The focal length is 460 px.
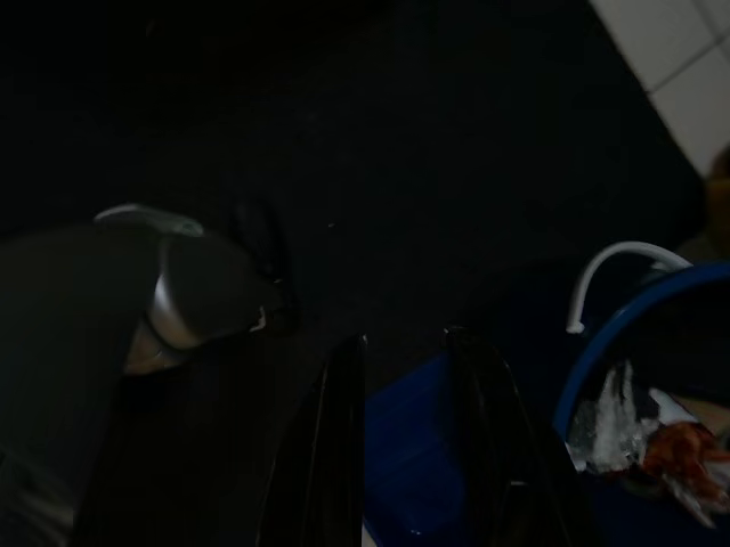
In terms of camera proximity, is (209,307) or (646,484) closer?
(209,307)

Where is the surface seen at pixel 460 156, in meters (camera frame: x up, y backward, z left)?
(0.150, -0.619, -0.127)

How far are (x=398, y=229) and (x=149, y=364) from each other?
1.385ft

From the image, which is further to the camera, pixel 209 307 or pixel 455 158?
pixel 455 158

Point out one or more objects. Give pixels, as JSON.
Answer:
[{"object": "blue bucket", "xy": [638, 342]}]

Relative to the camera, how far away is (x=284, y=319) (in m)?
0.636

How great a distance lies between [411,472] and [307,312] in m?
0.280

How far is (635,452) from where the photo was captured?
1.528 feet

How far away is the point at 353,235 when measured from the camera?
62.7 centimetres

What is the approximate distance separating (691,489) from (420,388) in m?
0.325

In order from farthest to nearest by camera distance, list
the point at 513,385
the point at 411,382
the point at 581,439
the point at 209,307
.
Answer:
the point at 411,382 > the point at 581,439 > the point at 209,307 > the point at 513,385

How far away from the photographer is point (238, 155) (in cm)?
60.8

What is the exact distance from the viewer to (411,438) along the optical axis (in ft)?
2.173

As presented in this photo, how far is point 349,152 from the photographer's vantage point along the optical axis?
2.010ft

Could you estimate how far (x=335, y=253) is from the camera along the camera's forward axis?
0.632 m

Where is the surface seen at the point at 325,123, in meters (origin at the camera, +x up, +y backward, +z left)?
(0.191, -0.608, 0.053)

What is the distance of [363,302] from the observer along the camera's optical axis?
25.12 inches

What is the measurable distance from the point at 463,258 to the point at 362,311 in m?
0.158
